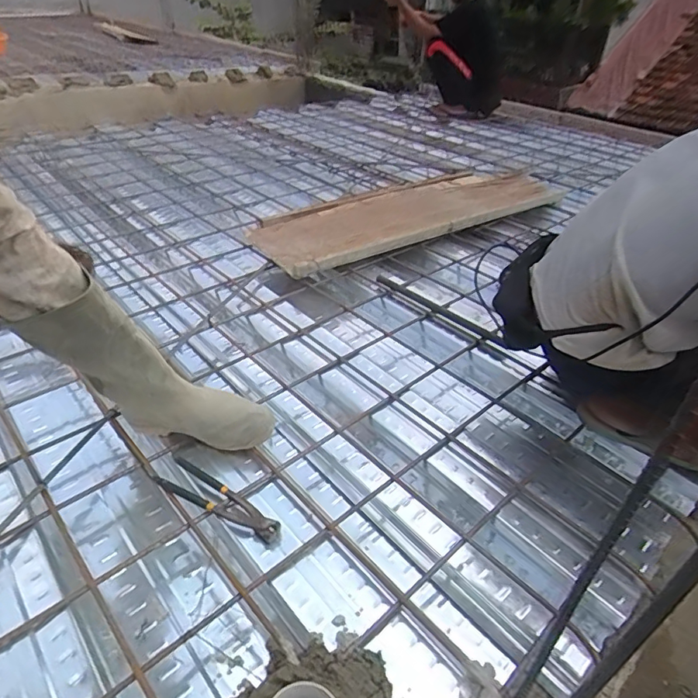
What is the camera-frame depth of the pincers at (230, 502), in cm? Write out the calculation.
Opposite edges: (158, 476), (269, 545)
True size parallel to the image plane ≈ 20.7 cm
Size in the image = √((269 − 158)² + (545 − 476)²) = 131 px
Focal length ≈ 500 px
Distance = focal length × true size / size in the image = 500 × 20.7 / 131 = 79.0 cm
